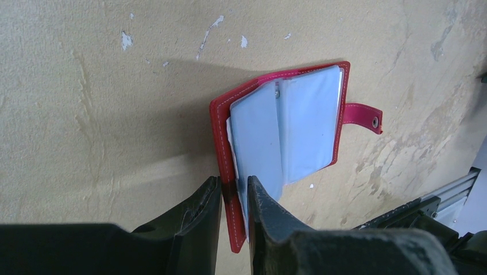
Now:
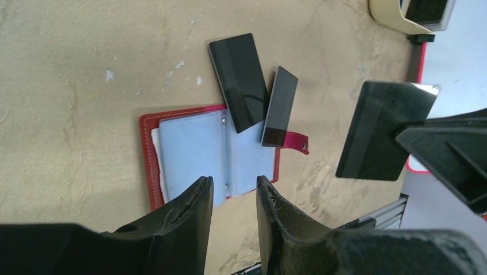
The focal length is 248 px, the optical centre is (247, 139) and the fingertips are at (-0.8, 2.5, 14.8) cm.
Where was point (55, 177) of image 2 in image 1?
[77, 176]
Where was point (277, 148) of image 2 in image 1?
[338, 124]
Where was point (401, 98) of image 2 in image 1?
out of view
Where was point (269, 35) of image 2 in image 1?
out of view
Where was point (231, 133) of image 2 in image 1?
[285, 109]
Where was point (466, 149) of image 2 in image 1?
out of view
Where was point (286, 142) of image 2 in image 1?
[349, 116]
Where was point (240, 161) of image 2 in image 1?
[295, 144]
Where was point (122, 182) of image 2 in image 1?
[155, 176]
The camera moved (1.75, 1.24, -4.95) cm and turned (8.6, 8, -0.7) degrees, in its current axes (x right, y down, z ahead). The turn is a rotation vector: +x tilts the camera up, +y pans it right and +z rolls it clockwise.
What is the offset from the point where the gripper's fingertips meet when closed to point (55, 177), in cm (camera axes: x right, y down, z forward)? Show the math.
Same point in image 1: (77, 176)
Lens distortion: small
With the camera's turn undone = (77, 176) rotated by (-8.6, -8, 0.7) degrees = (12, 220)
Parallax in x = 12 - 55 = -43 px
Pixels from centre = 12 - 247 = -235 px
Depth = (focal length × move right - pixels from centre × move ahead) / parallax = (248 × 1.75 - (-235) × (-4.95)) / (-43) = (434 - 1163.25) / (-43) = -729.25 / (-43) = 17.0 cm
Right of the camera = (x - centre x) × depth / focal length = (55 - 247) × 17.0 / 248 = -13.2 cm
Down from the camera = (y - centre y) × depth / focal length = (177 - 139) × 17.0 / 248 = 2.6 cm
From the fingertips = (right, down, depth) - fingertips = (-13.2, 2.6, 17.0) - (-0.8, 2.5, 14.8) = (-12.4, 0.1, 2.2) cm
Between the fingers? no
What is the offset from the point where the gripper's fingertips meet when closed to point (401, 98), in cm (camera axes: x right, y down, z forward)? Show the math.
Same point in image 1: out of view, so can't triangulate
Depth by eye ≈ 17.1 cm
Right of the camera ≈ 10.8 cm
Down from the camera ≈ -2.9 cm
From the fingertips = (right, down, depth) - fingertips = (10.8, -2.9, 17.1) - (-0.8, 2.5, 14.8) = (11.6, -5.4, 2.3) cm
Between the fingers? no
